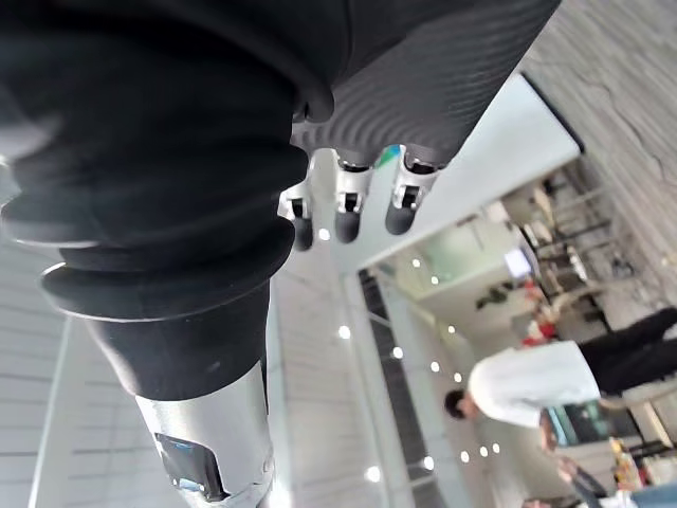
Operator: Tell me how far into the scene the spot at (180, 448) sits, measured from the camera.
Robot: 0.08 metres.
Operator: Which would the camera see as farther away: the spot at (75, 238) or the spot at (163, 363)?
Robot: The spot at (163, 363).
Operator: How far off is the spot at (39, 217) from whoever took this picture?
Robot: 0.05 metres.
Operator: For my depth test, please say which of the spot at (106, 163) and the spot at (225, 349) is the farther object.
Robot: The spot at (225, 349).
Operator: Can you estimate how far the spot at (39, 217) is from the spot at (180, 448)?
Robot: 0.07 metres.
